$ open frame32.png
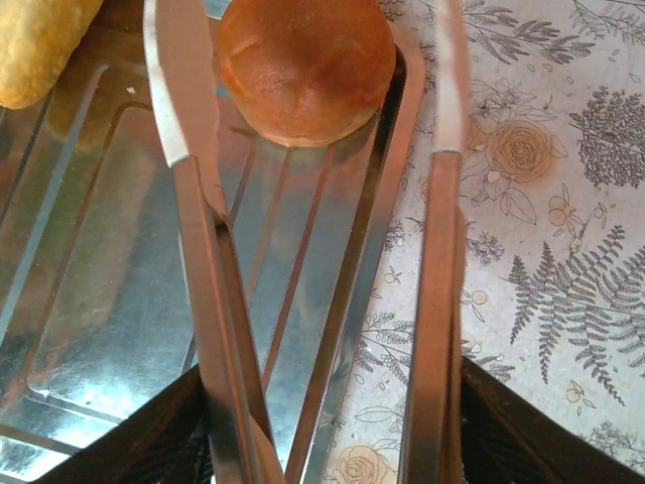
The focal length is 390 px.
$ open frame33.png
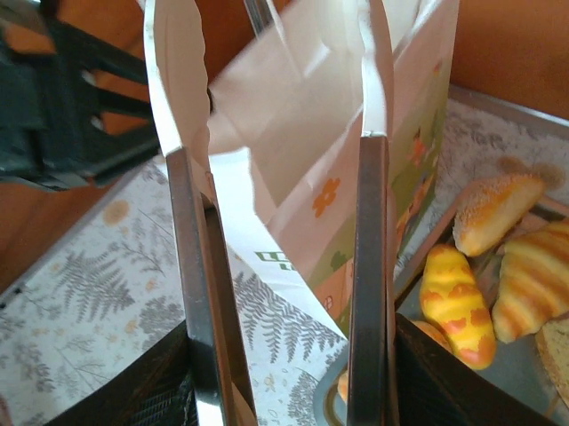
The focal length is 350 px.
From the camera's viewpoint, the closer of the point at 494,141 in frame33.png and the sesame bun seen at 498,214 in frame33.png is the sesame bun seen at 498,214 in frame33.png.
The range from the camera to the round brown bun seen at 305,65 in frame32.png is 18.2 centimeters.
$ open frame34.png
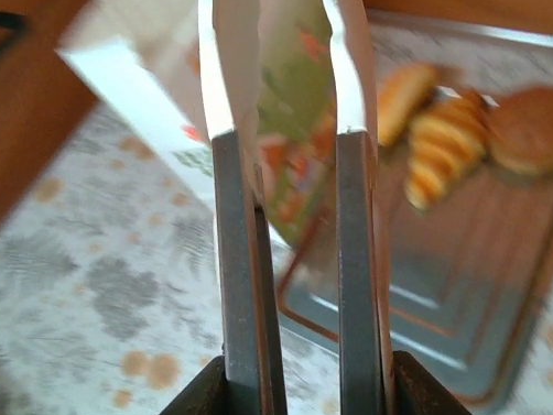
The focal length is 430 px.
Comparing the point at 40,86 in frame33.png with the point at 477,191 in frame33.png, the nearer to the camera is the point at 40,86 in frame33.png.
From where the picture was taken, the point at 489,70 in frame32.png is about 23.9 centimeters away.
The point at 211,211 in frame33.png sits 9.4 centimeters from the camera.
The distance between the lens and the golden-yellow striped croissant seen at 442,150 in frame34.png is 44.3 centimeters.
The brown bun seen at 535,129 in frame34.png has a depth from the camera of 41.1 centimeters.
